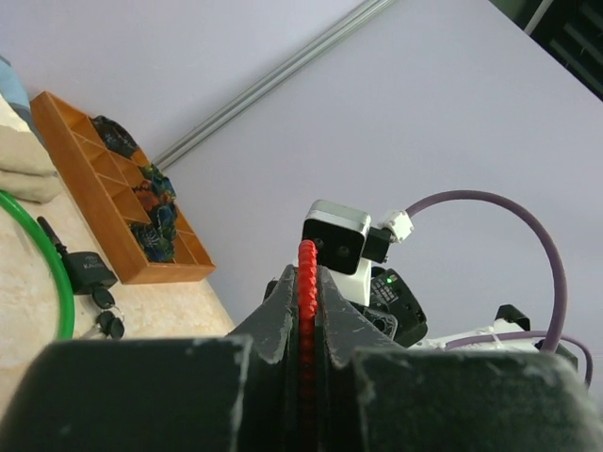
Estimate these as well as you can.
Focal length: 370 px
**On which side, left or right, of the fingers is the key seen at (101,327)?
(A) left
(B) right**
(A) left

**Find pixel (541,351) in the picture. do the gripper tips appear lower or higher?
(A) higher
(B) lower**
(A) higher

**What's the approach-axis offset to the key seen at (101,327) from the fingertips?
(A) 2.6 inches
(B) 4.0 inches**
(B) 4.0 inches

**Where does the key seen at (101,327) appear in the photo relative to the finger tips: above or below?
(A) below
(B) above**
(A) below

